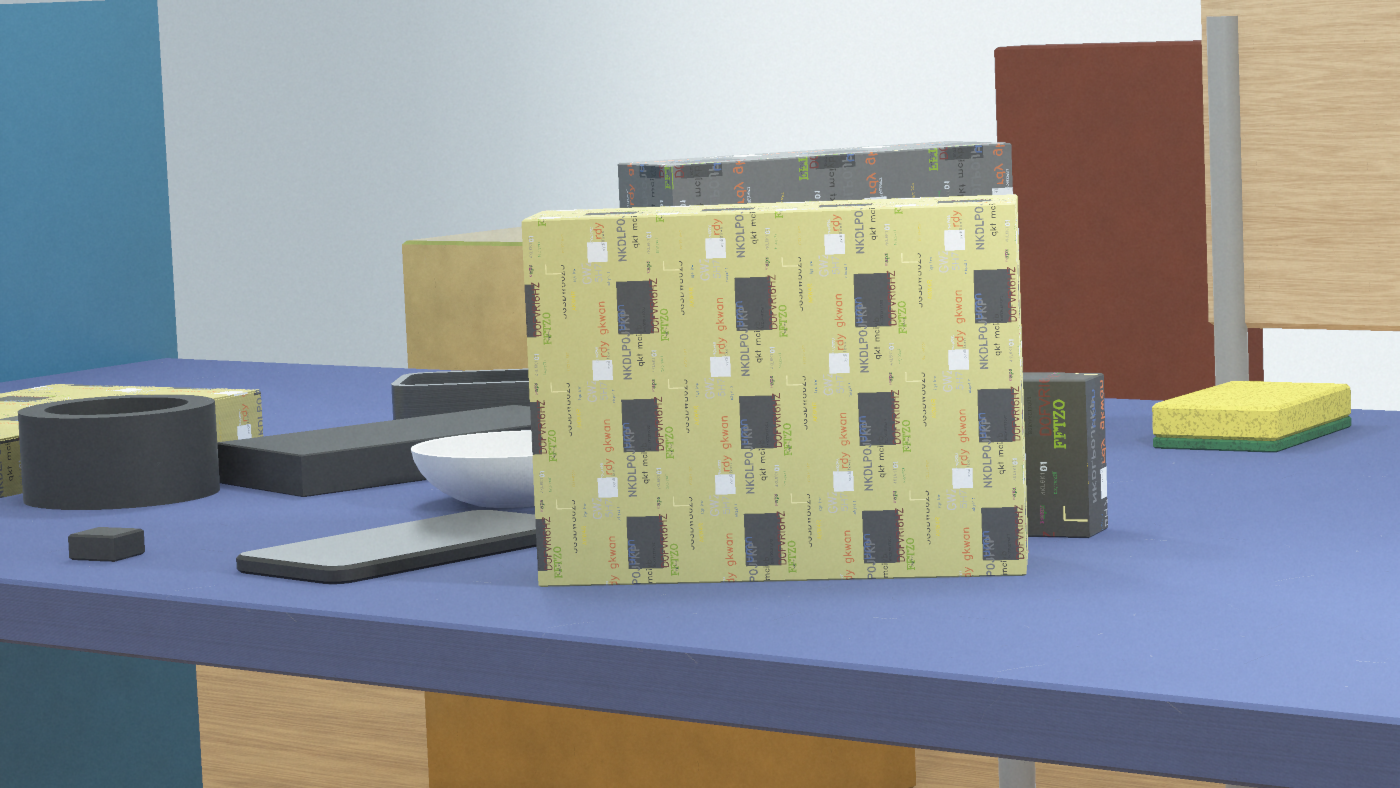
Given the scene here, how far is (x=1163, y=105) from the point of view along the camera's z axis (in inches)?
187.45

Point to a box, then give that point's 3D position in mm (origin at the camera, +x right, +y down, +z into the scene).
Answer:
(777,391), at (33, -1, 1533)

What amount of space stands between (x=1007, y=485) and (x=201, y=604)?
35.4cm

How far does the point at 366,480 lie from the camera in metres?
1.890

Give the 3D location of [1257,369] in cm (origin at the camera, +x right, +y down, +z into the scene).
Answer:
(74.8, -3.3, 479.7)

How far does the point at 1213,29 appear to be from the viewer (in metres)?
2.969

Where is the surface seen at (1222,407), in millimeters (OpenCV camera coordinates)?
(277, 7, 1897)

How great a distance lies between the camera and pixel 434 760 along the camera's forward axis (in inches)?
153.62

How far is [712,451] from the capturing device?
153.9 cm

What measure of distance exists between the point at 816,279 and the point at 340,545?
27.2 cm

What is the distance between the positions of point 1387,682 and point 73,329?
147.8cm

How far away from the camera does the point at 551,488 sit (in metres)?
1.549

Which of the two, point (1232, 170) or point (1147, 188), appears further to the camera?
point (1147, 188)

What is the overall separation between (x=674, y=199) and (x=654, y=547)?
0.396 m

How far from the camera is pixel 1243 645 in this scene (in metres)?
1.355

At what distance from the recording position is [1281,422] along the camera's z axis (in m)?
1.888
